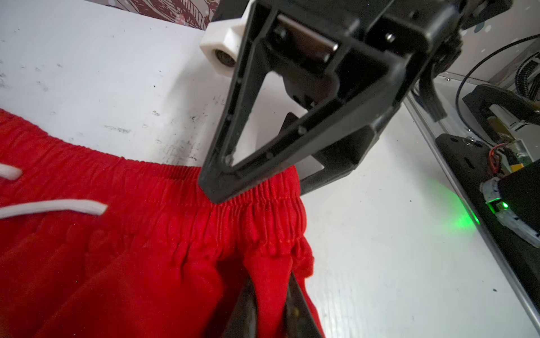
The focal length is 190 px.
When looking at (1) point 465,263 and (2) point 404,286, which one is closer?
(2) point 404,286

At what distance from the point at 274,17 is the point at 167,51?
0.772 ft

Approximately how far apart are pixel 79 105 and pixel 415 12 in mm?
244

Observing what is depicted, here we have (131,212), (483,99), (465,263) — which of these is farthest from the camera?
(483,99)

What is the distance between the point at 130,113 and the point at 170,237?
5.02 inches

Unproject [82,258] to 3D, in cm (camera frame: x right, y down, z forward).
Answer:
(-9.9, 4.7, 10.0)

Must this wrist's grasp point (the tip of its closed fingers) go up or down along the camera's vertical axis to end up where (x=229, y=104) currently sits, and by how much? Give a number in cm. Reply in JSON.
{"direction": "up", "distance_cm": 7.6}

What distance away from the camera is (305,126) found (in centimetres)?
6.7

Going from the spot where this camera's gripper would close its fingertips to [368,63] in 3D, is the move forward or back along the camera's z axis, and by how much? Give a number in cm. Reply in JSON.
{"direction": "back", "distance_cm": 3.5}

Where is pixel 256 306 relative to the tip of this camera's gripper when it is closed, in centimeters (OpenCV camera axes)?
(-0.4, -0.2, -2.4)

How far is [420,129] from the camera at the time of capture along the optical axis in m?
0.260

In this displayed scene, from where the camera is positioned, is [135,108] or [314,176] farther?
[135,108]

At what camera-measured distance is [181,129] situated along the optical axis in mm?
177

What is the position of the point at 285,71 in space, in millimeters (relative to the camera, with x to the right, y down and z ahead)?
(7, -38, 83)

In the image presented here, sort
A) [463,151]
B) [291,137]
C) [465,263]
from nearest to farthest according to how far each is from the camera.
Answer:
[291,137] → [465,263] → [463,151]

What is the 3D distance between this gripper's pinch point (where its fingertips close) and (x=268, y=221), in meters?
0.028

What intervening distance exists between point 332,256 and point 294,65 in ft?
0.400

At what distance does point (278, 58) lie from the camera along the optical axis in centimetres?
8.1

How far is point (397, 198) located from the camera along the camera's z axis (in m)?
0.181

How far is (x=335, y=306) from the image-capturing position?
120mm

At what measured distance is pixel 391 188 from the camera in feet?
0.612

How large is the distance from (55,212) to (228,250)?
10.3 cm

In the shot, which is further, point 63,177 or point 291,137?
point 63,177

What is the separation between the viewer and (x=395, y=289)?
0.436 ft

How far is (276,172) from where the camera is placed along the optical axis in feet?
0.247

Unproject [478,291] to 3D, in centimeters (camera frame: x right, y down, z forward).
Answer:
(16.0, 9.0, 14.4)

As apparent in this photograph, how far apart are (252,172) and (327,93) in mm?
40
